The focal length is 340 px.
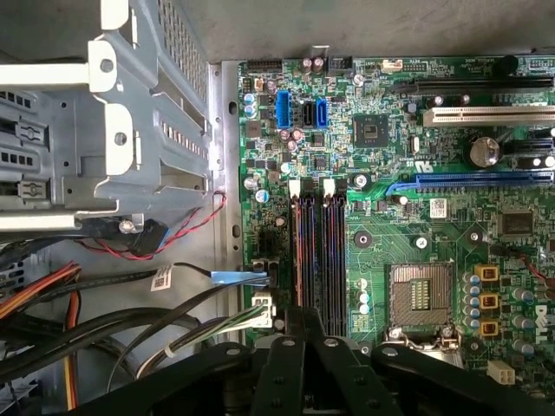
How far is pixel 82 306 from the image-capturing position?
0.236m

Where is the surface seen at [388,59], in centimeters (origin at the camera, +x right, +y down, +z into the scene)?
(7.2, -10.0, 22.3)

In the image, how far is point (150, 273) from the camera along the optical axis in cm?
23.3

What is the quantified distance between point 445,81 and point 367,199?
0.088 metres

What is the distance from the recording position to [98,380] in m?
0.239

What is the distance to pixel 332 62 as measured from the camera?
216mm

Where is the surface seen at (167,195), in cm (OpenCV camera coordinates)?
(-4.4, -0.6, 13.7)

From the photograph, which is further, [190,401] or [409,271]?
[409,271]

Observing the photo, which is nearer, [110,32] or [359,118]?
[110,32]

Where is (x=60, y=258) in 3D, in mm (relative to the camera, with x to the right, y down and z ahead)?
(-152, 33, 237)

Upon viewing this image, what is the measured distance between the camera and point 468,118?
0.212 m

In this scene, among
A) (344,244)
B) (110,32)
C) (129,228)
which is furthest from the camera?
(344,244)

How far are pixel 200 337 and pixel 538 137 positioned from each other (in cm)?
24.6

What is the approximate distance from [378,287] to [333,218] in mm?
57

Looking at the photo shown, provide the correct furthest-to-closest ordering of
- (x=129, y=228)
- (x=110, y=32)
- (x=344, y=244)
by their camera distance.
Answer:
(x=344, y=244) > (x=129, y=228) > (x=110, y=32)

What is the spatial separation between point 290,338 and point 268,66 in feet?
0.558

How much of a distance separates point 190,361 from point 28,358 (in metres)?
0.106

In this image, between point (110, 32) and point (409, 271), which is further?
point (409, 271)

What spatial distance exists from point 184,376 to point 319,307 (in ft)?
0.466

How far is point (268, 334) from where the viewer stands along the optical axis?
225 millimetres

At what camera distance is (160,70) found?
0.129 meters

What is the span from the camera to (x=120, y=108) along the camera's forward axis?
8.3cm

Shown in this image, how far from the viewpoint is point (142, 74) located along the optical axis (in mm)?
106
